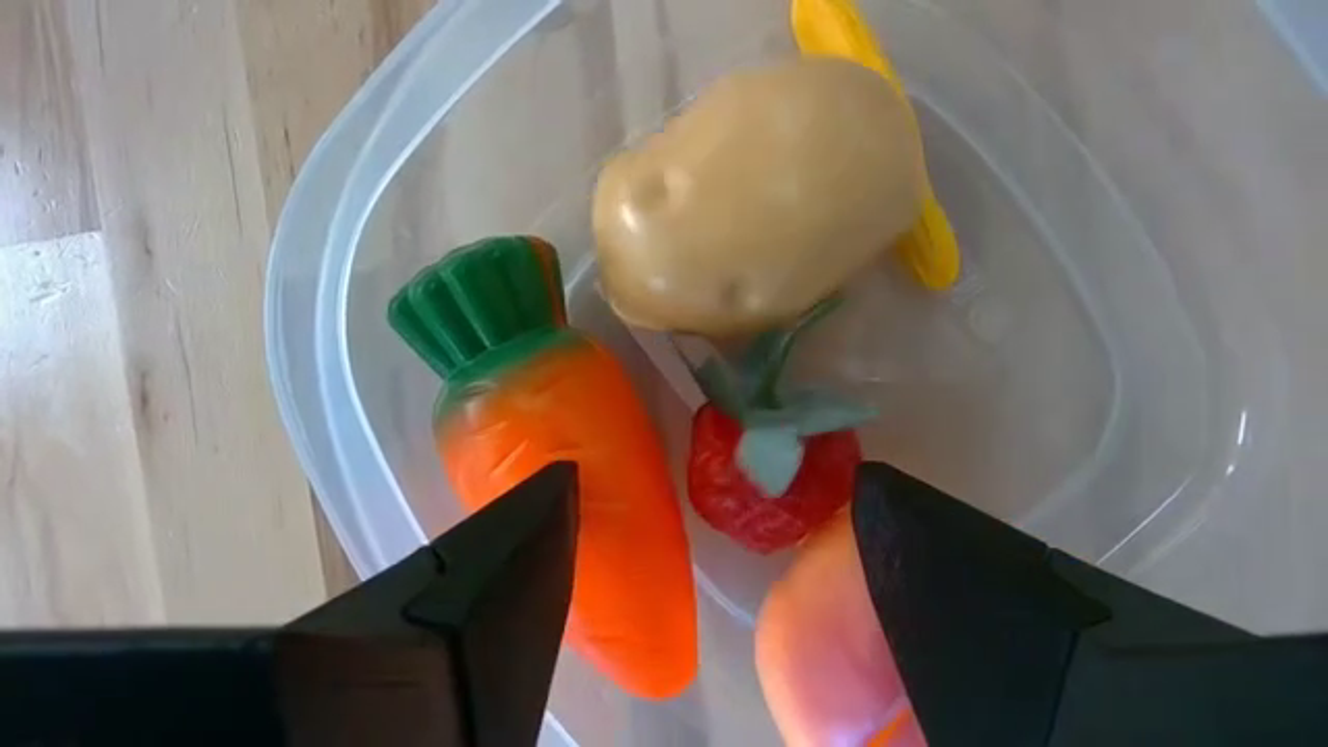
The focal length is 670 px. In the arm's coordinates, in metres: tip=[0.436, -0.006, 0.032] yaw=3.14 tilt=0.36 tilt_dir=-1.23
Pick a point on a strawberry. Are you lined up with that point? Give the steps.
Strawberry: at (777, 453)
Going straight down, the gripper lands at: (733, 484)
Error right in the picture ≈ 0.007 m
Error up in the picture ≈ 0.006 m
Picture right, in the arm's axes = (cos(yaw), sin(yaw)) = (cos(3.14), sin(3.14)) = (-1.000, 0.002)
Picture up, in the arm's axes = (-sin(yaw), cos(yaw)) = (-0.002, -1.000)
Move = error right × picture right + error up × picture up = 0.007 × (-1.000, 0.002) + 0.006 × (-0.002, -1.000) = (-0.007, -0.006) m
Target = tip + move = (0.436, -0.006) + (-0.007, -0.006) = (0.429, -0.012) m
Length of the move = √((-0.007)² + (-0.006)²) = 0.009 m
Lined up (within 0.02 m)? 0.009 < 0.02, so yes
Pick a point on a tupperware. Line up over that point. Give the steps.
Tupperware: at (1094, 386)
Going straight down, the gripper lands at: (733, 484)
Error right in the picture ≈ 0.074 m
Error up in the picture ≈ 0.016 m
Picture right, in the arm's axes = (cos(yaw), sin(yaw)) = (cos(3.14), sin(3.14)) = (-1.000, 0.002)
Picture up, in the arm's axes = (-sin(yaw), cos(yaw)) = (-0.002, -1.000)
Move = error right × picture right + error up × picture up = 0.074 × (-1.000, 0.002) + 0.016 × (-0.002, -1.000) = (-0.074, -0.016) m
Target = tip + move = (0.436, -0.006) + (-0.074, -0.016) = (0.362, -0.022) m
Length of the move = √((-0.074)² + (-0.016)²) = 0.076 m
Lined up before the move (within 0.02 m)? 0.076 ≥ 0.02, so no
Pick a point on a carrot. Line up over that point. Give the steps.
Carrot: at (536, 407)
Going straight down, the gripper lands at: (733, 484)
Error right in the picture ≈ -0.034 m
Error up in the picture ≈ 0.014 m
Picture right, in the arm's axes = (cos(yaw), sin(yaw)) = (cos(3.14), sin(3.14)) = (-1.000, 0.002)
Picture up, in the arm's axes = (-sin(yaw), cos(yaw)) = (-0.002, -1.000)
Move = error right × picture right + error up × picture up = -0.034 × (-1.000, 0.002) + 0.014 × (-0.002, -1.000) = (0.034, -0.014) m
Target = tip + move = (0.436, -0.006) + (0.034, -0.014) = (0.470, -0.020) m
Length of the move = √(0.034² + (-0.014)²) = 0.037 m
Lined up before the move (within 0.02 m)? 0.037 ≥ 0.02, so no
